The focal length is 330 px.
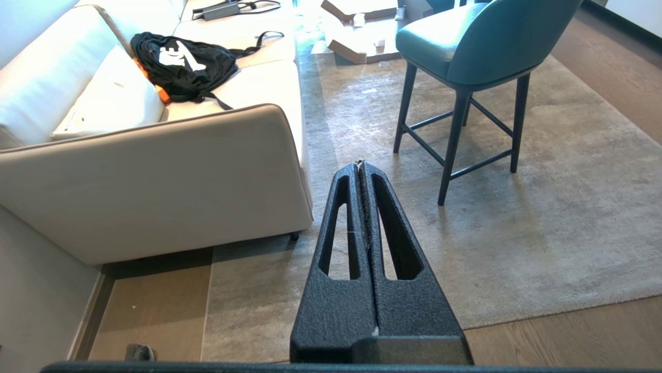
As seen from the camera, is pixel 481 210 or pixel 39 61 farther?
pixel 481 210

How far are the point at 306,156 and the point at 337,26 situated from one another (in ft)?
5.42

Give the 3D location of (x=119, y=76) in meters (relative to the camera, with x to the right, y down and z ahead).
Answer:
(-0.719, -0.386, 1.118)

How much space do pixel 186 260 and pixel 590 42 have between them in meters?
2.61

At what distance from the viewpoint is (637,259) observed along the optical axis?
1.16 m

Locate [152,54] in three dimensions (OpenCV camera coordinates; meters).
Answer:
(-0.733, -0.557, 1.355)

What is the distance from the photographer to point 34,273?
1.02 m

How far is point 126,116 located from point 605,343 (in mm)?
1640

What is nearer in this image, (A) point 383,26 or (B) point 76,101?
(B) point 76,101

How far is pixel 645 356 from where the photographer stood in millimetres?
980

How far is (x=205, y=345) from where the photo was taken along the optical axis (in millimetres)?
1124

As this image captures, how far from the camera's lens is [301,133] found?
1.13 m

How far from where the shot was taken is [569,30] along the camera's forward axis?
217.2 cm

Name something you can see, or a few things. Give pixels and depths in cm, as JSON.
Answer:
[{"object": "small grey cloth", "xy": [139, 353], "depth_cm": 105.8}, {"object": "floor", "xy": [149, 305], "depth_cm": 124.7}]

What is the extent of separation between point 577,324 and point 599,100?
4.120ft

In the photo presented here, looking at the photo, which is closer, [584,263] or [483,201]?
[584,263]

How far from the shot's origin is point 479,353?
1011 mm

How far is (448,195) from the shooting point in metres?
1.41
